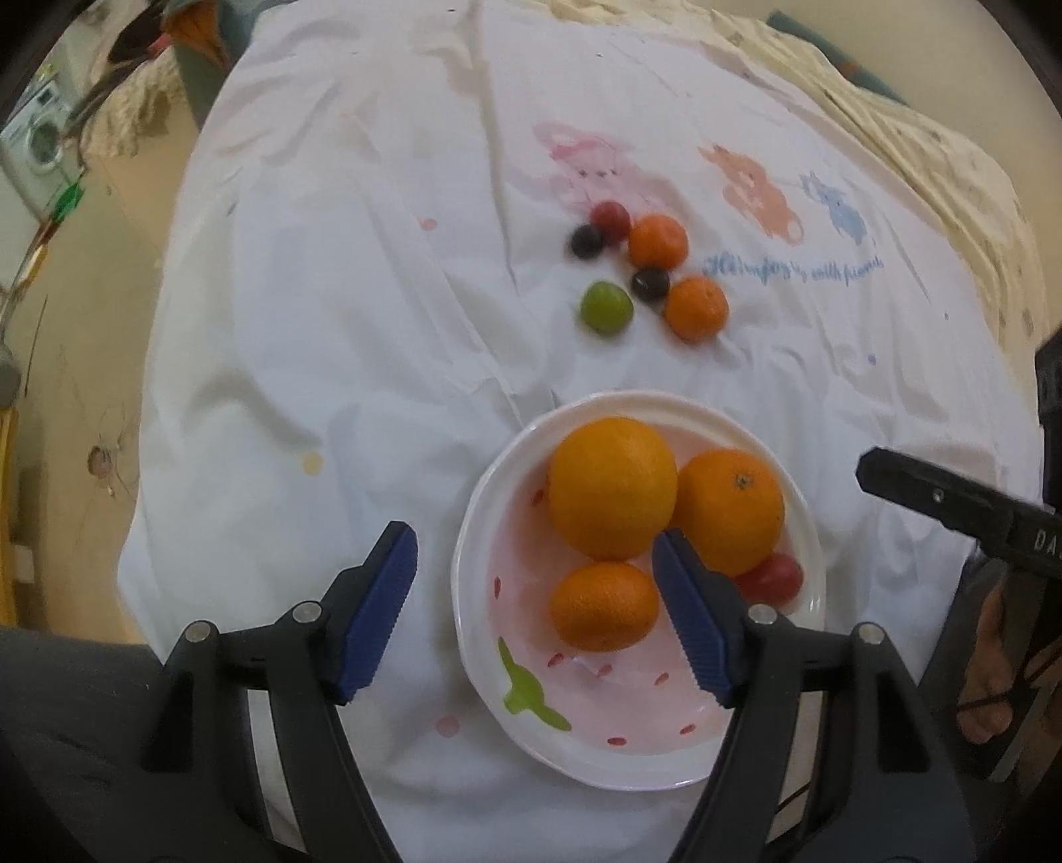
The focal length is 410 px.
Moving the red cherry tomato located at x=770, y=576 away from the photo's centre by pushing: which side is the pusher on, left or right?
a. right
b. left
b
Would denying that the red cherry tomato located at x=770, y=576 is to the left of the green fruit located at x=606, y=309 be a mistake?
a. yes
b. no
b
